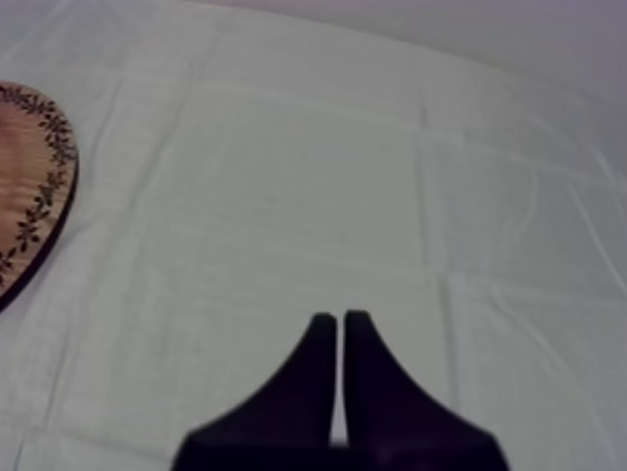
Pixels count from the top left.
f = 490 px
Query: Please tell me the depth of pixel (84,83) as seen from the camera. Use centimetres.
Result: 44.2
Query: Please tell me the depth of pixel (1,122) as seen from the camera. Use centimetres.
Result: 38.6
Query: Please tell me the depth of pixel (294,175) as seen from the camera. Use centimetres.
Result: 39.7
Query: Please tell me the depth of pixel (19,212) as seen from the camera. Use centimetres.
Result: 32.0
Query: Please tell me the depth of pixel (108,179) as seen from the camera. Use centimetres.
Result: 36.4
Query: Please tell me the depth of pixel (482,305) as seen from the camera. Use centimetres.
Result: 33.6
